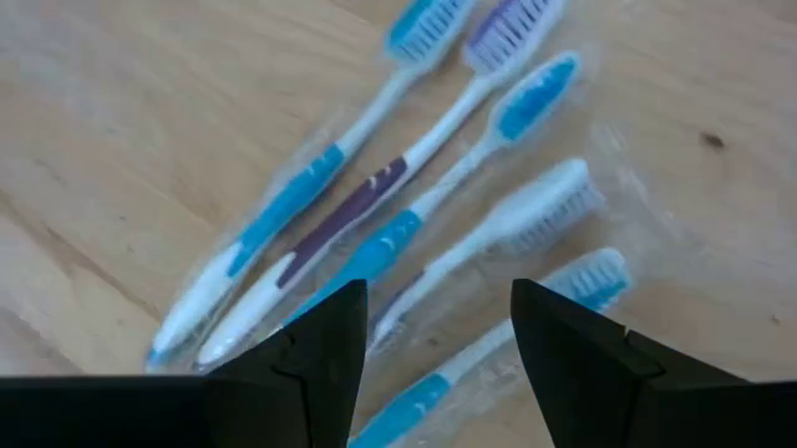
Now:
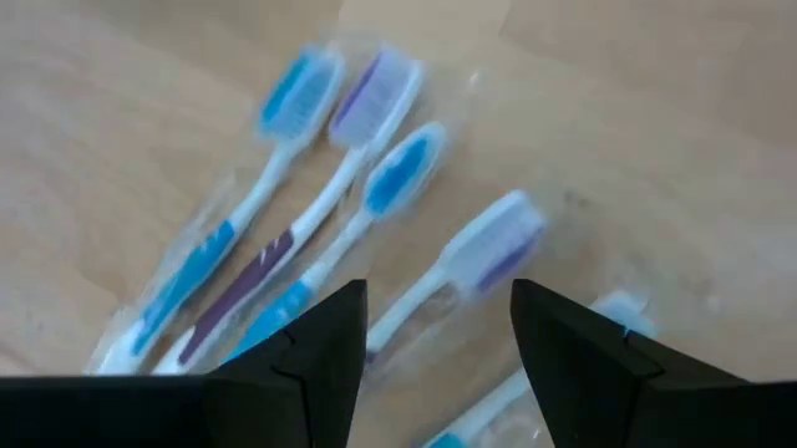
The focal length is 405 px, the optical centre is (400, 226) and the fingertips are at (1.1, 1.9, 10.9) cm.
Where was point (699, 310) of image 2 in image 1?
out of view
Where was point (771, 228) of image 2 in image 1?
out of view
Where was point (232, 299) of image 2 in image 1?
[335, 226]
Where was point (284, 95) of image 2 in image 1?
[420, 12]
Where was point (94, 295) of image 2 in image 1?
[187, 219]
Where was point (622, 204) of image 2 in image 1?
[765, 147]
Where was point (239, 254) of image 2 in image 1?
[345, 180]
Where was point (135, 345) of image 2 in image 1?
[230, 267]
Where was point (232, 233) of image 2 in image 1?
[340, 157]
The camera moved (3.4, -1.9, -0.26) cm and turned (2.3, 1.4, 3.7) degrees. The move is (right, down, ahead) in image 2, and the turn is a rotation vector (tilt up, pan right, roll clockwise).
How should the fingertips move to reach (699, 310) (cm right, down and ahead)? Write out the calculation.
Same point in image 1: out of view, so can't triangulate
Depth ~ 11.2 cm
Right of the camera ~ 8.4 cm
Down from the camera ~ 2.4 cm
Offset = (right, down, depth) - fingertips = (8.4, 2.4, 11.2) - (1.1, 1.9, 10.9) = (7.3, 0.5, 0.3) cm
Between the fingers? no
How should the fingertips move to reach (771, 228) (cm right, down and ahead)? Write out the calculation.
Same point in image 1: out of view, so can't triangulate
Depth ~ 10.6 cm
Right of the camera = (x - centre x) * depth / focal length = (771 - 400) * 10.6 / 405 = 9.7 cm
Down from the camera = (y - centre y) * depth / focal length = (228 - 226) * 10.6 / 405 = 0.1 cm
Offset = (right, down, depth) - fingertips = (9.7, 0.1, 10.6) - (1.1, 1.9, 10.9) = (8.6, -1.8, -0.3) cm
Between the fingers? no
